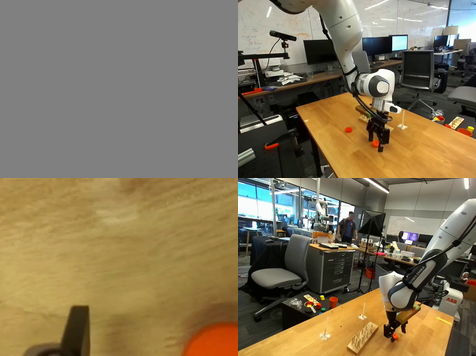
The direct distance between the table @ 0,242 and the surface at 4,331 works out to 4.2 cm.
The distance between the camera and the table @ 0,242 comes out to 18.2 cm.
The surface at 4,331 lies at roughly 18.2 cm from the camera.
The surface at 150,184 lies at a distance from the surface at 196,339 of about 6.7 cm.
